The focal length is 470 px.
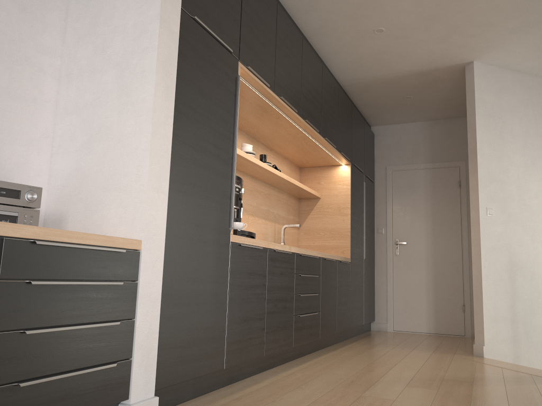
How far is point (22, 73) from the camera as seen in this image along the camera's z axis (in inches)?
84.8

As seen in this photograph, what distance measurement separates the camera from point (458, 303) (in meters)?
5.61

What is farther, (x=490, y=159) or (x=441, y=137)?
(x=441, y=137)

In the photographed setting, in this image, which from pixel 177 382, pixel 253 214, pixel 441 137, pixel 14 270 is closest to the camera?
pixel 14 270

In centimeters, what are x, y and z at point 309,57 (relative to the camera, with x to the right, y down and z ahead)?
(33, -125, 401)

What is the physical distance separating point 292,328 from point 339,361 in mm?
476

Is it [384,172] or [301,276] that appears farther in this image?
[384,172]

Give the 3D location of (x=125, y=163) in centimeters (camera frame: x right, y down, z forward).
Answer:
(-64, -17, 207)

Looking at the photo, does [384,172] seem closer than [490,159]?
No

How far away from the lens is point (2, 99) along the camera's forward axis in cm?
206

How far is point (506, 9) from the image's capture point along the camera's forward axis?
3.59m

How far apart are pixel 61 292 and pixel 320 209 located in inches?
152

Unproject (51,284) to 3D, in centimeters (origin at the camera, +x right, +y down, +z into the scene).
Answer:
(-73, 27, 155)

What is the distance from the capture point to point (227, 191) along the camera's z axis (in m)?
2.64

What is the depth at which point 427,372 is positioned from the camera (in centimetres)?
326

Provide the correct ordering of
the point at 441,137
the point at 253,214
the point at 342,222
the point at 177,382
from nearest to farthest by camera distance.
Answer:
the point at 177,382 → the point at 253,214 → the point at 342,222 → the point at 441,137

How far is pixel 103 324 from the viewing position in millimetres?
1736

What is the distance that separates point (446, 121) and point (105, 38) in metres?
4.84

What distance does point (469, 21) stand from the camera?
377 cm

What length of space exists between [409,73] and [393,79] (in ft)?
0.65

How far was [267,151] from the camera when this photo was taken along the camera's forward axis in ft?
15.0

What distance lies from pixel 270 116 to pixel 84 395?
8.38 ft

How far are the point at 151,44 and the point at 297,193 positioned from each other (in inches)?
120
